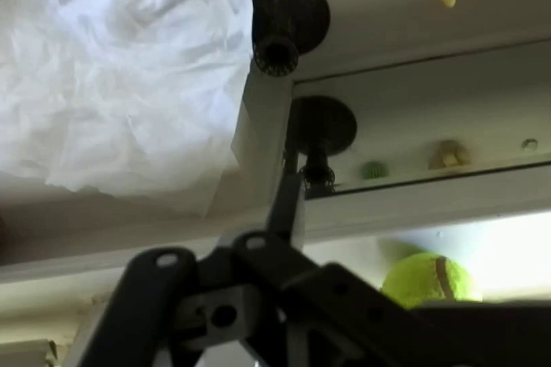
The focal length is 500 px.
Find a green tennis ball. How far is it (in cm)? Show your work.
Location: (428, 277)
Endpoints: (382, 284), (470, 274)
Span in pixels = sqrt((470 - 382)**2 + (284 - 274)**2) = 89 px
Actual span ~ 5.6 cm
Distance from the camera = focal length * actual span / span in pixels = 500 * 5.6 / 89 = 31.5 cm
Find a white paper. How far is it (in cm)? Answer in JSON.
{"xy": [87, 60], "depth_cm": 31.1}
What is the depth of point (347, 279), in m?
0.10
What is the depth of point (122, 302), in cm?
9.5
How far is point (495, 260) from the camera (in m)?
0.33
